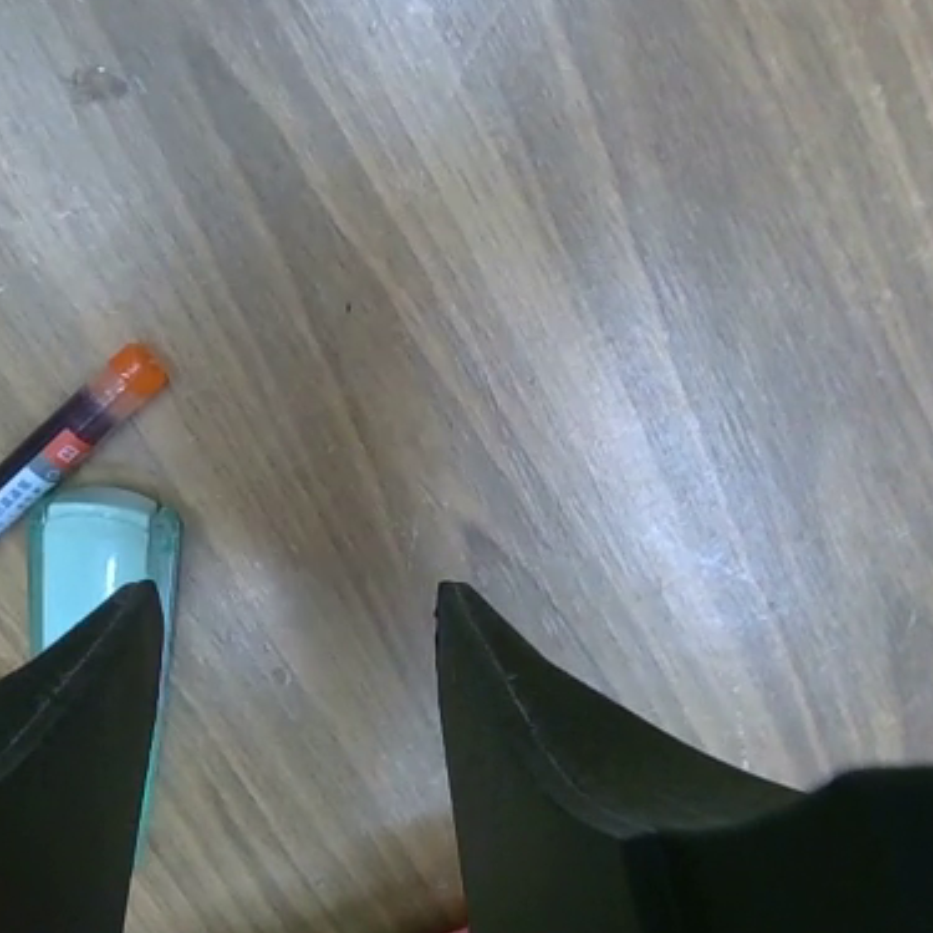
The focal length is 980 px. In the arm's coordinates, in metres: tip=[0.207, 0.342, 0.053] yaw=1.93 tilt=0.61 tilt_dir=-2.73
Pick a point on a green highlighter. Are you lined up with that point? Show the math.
Green highlighter: pixel (98, 536)
Spot straight below the gripper: (311, 529)
Offset right in the image ≈ -0.037 m
Offset up in the image ≈ 0.003 m
Image right, in the arm's axes = (cos(yaw), sin(yaw)) = (cos(1.93), sin(1.93)) = (-0.352, 0.936)
Image up, in the arm's axes = (-sin(yaw), cos(yaw)) = (-0.936, -0.352)
Move = offset right × image right + offset up × image up = -0.037 × (-0.352, 0.936) + 0.003 × (-0.936, -0.352) = (0.010, -0.036) m
New position = tip + move = (0.207, 0.342) + (0.010, -0.036) = (0.217, 0.306) m
Length of the move = √(0.010² + (-0.036)²) = 0.037 m
Lined up (within 0.02 m)? 0.037 ≥ 0.02, so no
